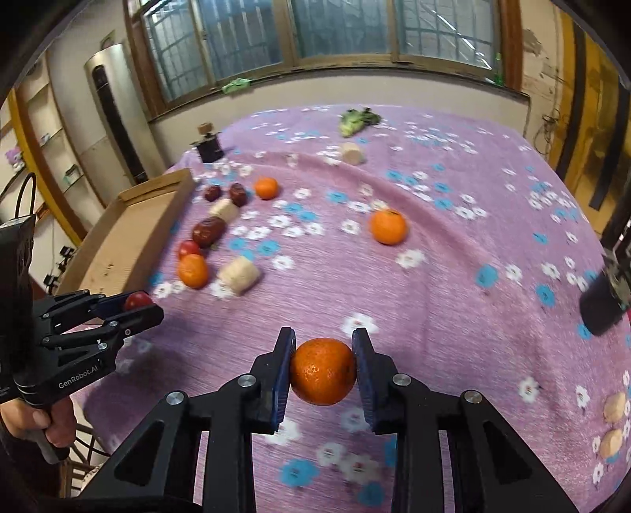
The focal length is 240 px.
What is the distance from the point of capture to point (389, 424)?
0.063 meters

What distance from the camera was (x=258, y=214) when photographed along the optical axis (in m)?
0.294

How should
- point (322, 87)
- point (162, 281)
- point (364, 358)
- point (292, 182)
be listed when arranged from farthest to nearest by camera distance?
point (322, 87) > point (292, 182) > point (162, 281) > point (364, 358)

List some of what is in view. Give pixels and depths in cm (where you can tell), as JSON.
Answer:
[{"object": "black cup", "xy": [601, 311]}, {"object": "tomato", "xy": [137, 299], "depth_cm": 16.0}]

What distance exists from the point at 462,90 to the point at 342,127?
1024mm

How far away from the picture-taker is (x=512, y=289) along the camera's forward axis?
15.2 cm

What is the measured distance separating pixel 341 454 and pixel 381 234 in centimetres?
18.8

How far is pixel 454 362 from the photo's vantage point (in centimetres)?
15.0

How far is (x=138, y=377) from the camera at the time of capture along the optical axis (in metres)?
0.164

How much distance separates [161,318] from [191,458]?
5.90 inches

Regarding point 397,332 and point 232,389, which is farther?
point 397,332

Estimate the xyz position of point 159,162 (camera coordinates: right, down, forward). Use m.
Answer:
(-1.382, -0.926, 1.569)

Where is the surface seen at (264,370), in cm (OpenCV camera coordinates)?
(-2.2, 3.7, 8.5)

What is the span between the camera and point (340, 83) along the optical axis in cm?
103.7

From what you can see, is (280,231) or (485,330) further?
(280,231)

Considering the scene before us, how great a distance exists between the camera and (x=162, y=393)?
0.155m

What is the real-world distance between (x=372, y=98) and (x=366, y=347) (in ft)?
4.575

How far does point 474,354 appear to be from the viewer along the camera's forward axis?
0.150 meters
